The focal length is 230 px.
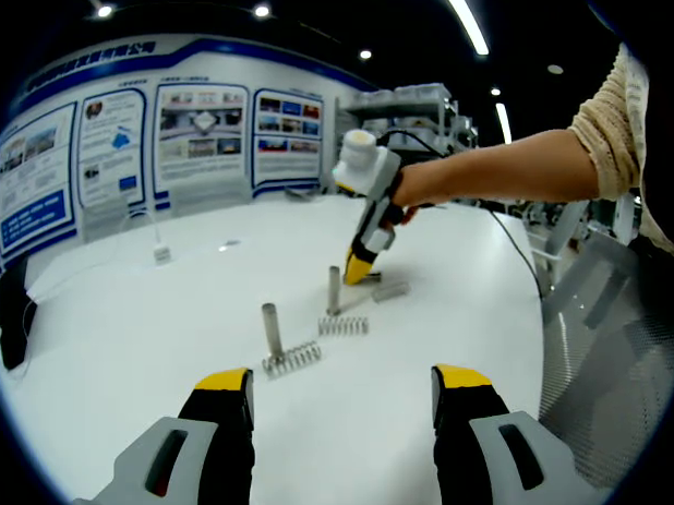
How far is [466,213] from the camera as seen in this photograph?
43.48 inches

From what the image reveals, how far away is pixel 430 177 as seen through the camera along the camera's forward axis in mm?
244

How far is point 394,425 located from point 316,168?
2844 millimetres

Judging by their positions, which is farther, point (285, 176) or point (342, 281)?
point (285, 176)

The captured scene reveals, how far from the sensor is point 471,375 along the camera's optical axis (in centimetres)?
8.3

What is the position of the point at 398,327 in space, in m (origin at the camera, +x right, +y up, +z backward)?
(0.068, -0.083, -0.239)

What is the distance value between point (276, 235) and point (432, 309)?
1.374ft

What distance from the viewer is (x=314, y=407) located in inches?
5.69

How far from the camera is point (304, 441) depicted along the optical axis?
4.56 inches

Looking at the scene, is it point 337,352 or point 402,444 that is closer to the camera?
point 402,444

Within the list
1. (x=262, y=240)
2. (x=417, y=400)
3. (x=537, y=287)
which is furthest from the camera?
(x=262, y=240)

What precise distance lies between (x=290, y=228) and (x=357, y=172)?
39.8 centimetres

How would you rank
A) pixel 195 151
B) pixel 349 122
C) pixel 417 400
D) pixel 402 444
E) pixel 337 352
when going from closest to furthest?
pixel 402 444 → pixel 417 400 → pixel 337 352 → pixel 195 151 → pixel 349 122

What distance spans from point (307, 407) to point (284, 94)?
273.5 cm

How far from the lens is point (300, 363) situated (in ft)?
0.617

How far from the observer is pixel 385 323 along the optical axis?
248 millimetres

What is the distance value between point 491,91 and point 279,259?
189.38 inches

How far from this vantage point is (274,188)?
2.368 metres

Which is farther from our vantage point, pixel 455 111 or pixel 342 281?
pixel 455 111

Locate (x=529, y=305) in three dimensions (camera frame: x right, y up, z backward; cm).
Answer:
(30.6, -8.1, -26.6)

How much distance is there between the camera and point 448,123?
91.35 inches

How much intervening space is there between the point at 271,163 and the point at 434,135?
5.827 feet

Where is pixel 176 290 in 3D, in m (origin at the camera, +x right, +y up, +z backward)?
(-0.244, -0.055, -0.287)
